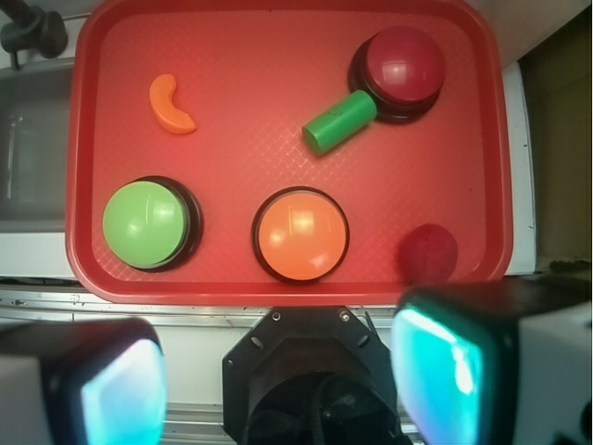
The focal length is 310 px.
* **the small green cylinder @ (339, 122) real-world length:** 7.0cm
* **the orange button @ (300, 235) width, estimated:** 8.1cm
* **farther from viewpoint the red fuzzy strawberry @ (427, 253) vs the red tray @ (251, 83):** The red tray
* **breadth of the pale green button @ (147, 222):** 7.0cm
